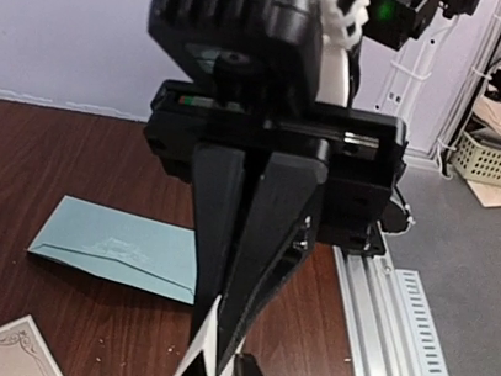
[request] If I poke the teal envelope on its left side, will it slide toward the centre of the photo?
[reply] yes
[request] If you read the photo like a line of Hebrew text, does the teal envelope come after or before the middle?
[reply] after
